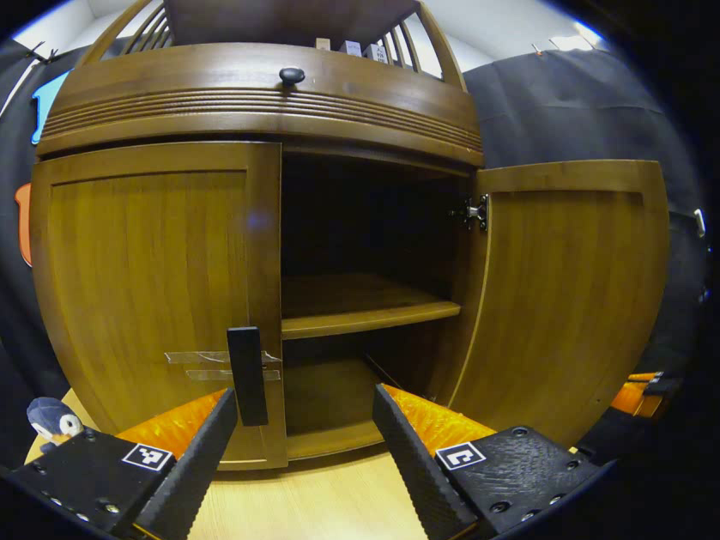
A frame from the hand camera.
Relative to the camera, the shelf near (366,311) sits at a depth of 33.2 cm.
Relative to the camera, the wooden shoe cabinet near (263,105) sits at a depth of 19.2 cm.
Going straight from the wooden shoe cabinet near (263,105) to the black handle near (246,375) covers 29.1 cm.
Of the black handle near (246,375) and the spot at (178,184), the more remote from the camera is the black handle near (246,375).
